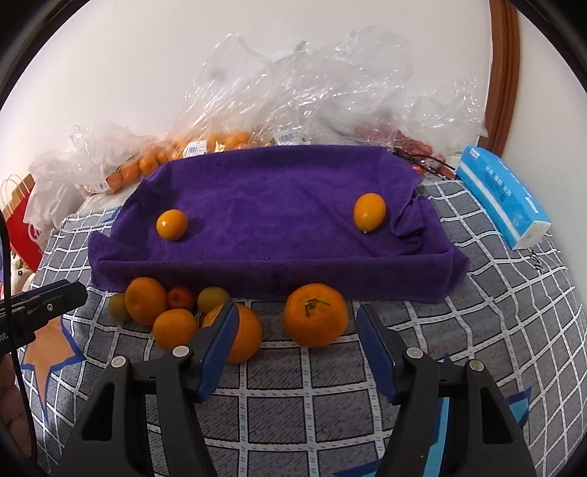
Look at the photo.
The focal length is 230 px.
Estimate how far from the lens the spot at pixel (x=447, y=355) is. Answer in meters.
It's 0.126 m away.
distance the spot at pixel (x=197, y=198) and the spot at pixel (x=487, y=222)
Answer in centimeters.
~37.0 cm
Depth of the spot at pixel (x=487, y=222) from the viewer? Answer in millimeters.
The camera is 204 mm from the spot at pixel (x=487, y=222).
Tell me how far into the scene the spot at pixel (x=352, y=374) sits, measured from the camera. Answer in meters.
0.132 m, roughly.
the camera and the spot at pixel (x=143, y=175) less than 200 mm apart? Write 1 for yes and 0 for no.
0
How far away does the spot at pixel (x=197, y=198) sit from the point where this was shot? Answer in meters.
Roughly 0.268 m.
